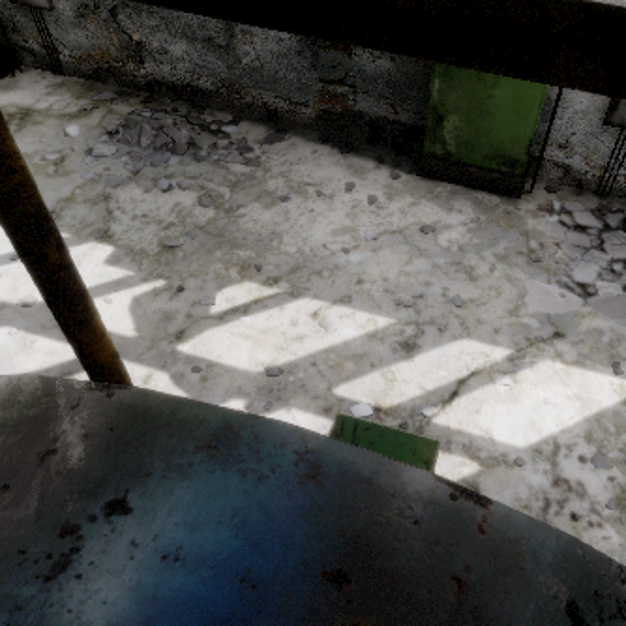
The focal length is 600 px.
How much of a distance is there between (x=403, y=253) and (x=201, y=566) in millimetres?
6059

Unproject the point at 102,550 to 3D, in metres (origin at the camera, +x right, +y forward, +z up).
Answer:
(-0.39, 1.23, -0.46)

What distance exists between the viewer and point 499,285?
6584mm

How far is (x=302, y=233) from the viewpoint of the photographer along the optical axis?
7258 mm

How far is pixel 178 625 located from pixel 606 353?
230 inches

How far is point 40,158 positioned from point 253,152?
2711 mm

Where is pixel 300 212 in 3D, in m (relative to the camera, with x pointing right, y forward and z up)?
(-0.10, 7.50, 1.24)

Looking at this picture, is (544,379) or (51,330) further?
(51,330)

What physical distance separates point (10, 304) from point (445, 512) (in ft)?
21.1

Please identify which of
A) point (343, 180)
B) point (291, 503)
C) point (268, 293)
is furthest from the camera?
point (343, 180)

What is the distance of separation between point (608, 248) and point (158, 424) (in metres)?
6.78

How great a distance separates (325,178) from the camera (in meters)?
7.92

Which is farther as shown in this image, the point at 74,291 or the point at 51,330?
the point at 51,330

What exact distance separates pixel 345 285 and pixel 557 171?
339 cm

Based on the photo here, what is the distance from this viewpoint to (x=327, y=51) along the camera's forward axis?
766cm

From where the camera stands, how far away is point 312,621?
1111 millimetres

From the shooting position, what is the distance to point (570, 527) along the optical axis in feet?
15.8

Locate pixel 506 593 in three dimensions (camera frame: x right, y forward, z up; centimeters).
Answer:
(40, 118, -57)

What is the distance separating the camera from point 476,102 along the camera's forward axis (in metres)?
6.84

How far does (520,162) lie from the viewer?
7184 millimetres

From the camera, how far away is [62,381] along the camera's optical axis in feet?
5.20

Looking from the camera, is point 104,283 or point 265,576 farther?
point 104,283

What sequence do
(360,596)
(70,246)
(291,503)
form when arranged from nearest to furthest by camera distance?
(360,596), (291,503), (70,246)
